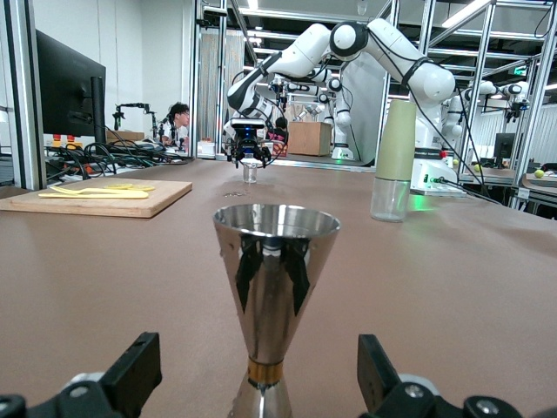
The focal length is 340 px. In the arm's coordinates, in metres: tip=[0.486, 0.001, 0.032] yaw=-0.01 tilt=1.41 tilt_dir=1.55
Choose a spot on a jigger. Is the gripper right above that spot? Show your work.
Jigger: pixel (275, 246)
Going straight down, the gripper lands at: (260, 340)
Error right in the image ≈ 0.004 m
Error up in the image ≈ -0.036 m (as if seen from straight overhead; perspective puts the point's pixel above the landing spot)
Image right, in the arm's axes = (cos(yaw), sin(yaw)) = (cos(-0.01), sin(-0.01)) = (1.000, -0.010)
Image up, in the arm's axes = (-sin(yaw), cos(yaw)) = (0.010, 1.000)
Move = error right * image right + error up * image up = 0.004 * (1.000, -0.010) + (-0.036) * (0.010, 1.000) = (0.004, -0.036) m
Goal = tip + move = (0.486, 0.001) + (0.004, -0.036) = (0.490, -0.035) m
Length of the move = sqrt(0.004^2 + (-0.036)^2) = 0.036 m
Lined up (within 0.02 m)? 0.036 >= 0.02, so no
